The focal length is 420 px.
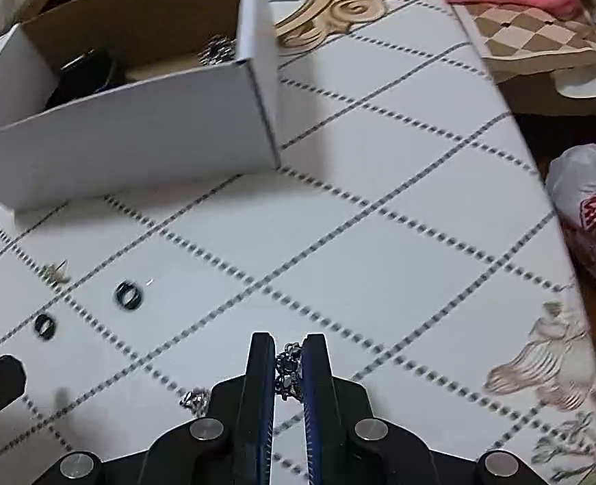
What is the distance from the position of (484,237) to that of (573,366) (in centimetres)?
7.0

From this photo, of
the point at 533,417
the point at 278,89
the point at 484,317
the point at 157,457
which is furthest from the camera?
the point at 278,89

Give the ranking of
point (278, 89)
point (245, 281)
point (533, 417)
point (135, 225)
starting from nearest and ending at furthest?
point (533, 417)
point (245, 281)
point (135, 225)
point (278, 89)

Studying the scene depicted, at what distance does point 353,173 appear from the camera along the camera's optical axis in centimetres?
20.0

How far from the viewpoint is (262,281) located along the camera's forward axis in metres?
0.182

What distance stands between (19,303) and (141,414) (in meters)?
0.102

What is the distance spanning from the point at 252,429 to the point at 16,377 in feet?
0.431

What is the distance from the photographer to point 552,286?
0.159 m

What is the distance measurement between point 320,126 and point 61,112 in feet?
0.424

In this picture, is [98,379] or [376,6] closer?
[98,379]

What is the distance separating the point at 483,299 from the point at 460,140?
0.276 feet

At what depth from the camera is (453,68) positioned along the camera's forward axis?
224mm

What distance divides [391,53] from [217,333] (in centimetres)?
19.1

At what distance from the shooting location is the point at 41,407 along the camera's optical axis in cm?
16.7

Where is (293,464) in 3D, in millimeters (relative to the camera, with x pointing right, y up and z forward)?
(-1, -84, 145)

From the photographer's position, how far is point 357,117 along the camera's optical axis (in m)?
0.216

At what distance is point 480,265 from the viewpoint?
16.9 cm

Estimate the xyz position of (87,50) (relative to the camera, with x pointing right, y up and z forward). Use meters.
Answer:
(-0.147, 0.135, 0.248)

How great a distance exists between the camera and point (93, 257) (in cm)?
20.1

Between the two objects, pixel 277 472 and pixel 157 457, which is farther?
pixel 277 472

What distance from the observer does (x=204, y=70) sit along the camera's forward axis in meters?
0.148

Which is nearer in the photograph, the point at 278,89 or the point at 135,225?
the point at 135,225

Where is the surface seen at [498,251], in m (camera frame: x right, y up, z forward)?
(0.088, -0.004, 0.171)
